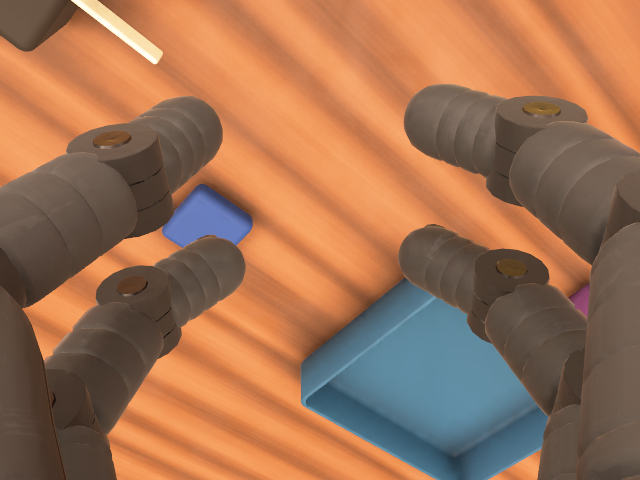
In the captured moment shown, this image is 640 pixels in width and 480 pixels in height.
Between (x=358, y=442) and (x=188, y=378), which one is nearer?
(x=188, y=378)

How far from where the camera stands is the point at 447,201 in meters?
0.422

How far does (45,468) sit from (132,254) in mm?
404

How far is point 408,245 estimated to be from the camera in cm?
13.9

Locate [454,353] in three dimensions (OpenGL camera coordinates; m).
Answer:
(0.121, -0.102, -0.509)

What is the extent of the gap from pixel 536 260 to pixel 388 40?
0.853 feet

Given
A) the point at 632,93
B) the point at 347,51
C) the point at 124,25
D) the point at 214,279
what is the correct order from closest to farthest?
the point at 214,279 → the point at 124,25 → the point at 347,51 → the point at 632,93

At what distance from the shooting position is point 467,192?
418 mm

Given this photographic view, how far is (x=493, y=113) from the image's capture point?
10.7 cm

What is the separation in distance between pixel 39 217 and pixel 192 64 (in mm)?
295

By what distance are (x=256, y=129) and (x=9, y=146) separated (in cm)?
16.7

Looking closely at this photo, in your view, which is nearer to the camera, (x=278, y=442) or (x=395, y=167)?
(x=395, y=167)

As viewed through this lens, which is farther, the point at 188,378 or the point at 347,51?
the point at 188,378

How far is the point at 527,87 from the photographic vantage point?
374 mm

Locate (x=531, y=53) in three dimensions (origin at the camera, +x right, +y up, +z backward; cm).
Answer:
(13.5, 11.9, -36.1)

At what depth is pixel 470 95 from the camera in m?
0.113

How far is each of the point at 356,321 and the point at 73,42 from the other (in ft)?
0.957

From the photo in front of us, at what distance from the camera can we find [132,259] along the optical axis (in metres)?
0.440

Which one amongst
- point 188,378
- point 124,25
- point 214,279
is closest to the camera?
point 214,279

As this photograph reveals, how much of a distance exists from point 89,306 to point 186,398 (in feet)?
0.437

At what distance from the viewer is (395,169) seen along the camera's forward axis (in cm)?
40.5

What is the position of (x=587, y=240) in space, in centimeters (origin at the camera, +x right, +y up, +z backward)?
(4.0, 0.0, -8.5)

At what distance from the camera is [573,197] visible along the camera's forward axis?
8.7cm
